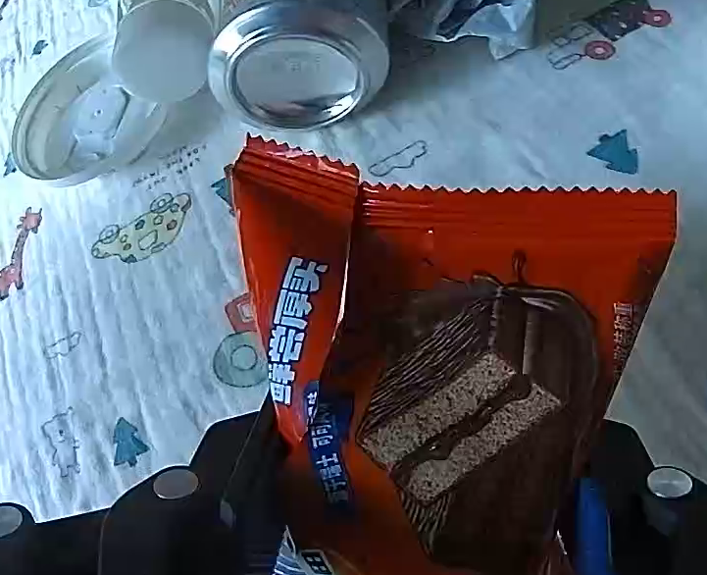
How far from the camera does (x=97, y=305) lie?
236 mm

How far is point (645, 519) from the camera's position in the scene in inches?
2.82

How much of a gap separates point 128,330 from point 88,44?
166mm

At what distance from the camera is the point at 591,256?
9.3 centimetres

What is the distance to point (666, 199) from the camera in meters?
0.092

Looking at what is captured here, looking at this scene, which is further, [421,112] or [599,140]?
[421,112]

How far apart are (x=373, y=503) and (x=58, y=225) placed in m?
0.234

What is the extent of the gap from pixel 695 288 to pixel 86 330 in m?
0.225

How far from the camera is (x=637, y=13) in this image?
0.666 ft

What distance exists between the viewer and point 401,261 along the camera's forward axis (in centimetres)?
10.2

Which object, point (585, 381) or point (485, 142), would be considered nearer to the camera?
point (585, 381)

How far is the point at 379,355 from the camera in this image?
9.6 cm

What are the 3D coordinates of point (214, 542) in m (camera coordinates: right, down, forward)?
(-0.019, 0.034, 0.075)

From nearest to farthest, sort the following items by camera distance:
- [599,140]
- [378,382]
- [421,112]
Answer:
[378,382] < [599,140] < [421,112]

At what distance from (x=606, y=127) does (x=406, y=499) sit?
0.512 ft

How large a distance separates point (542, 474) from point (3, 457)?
0.765ft

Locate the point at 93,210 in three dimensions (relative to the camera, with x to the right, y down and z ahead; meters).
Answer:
(-0.120, -0.033, 0.259)

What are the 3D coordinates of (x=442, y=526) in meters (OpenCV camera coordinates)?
(0.013, 0.037, 0.086)

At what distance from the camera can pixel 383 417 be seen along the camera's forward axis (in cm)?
9.2

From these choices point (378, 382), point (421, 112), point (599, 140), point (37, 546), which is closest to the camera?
point (37, 546)

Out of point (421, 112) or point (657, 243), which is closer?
point (657, 243)

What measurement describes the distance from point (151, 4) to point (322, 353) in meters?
0.173

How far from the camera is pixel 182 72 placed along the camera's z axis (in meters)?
0.213
